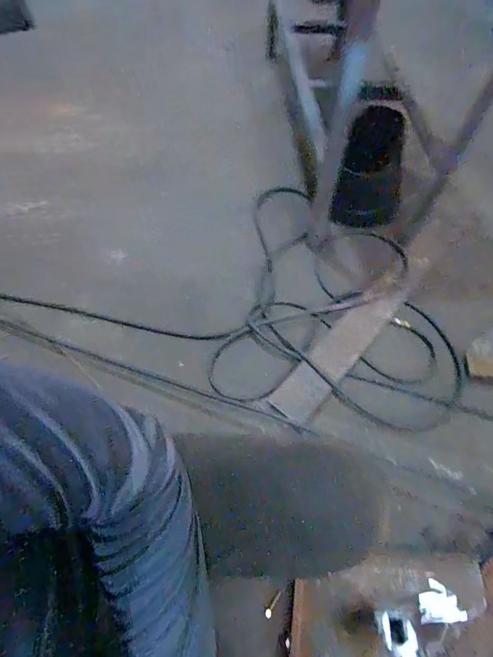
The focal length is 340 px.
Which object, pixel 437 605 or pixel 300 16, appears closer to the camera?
pixel 437 605

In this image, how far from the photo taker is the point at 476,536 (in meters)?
0.631

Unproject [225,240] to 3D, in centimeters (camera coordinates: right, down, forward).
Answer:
(-7.0, -31.4, 128.6)

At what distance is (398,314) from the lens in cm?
94.1

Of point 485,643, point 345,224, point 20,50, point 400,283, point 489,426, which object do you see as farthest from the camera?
point 20,50

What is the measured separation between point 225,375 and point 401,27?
0.993 metres

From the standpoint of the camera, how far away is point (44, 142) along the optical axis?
140.0 cm

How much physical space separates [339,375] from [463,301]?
0.442 m

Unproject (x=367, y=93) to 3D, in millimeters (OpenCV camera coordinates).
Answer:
(357, -675, 1039)

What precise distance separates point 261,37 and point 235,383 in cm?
128.3

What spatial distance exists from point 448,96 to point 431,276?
0.473 meters

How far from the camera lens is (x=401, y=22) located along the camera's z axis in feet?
2.997

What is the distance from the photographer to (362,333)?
90.7 centimetres

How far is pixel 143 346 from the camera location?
92.3 centimetres

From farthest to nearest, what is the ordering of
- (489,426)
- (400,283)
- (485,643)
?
(400,283) → (489,426) → (485,643)

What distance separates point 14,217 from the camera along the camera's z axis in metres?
1.238

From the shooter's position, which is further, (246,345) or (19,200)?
(19,200)

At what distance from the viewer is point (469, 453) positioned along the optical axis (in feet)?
2.478

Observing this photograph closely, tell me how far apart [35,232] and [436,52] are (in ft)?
4.319

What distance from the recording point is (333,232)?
3.602ft

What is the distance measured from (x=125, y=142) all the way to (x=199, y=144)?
1.082ft

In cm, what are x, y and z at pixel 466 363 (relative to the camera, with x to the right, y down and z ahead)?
(59.6, 10.1, 87.5)

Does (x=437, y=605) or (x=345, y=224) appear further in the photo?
(x=345, y=224)
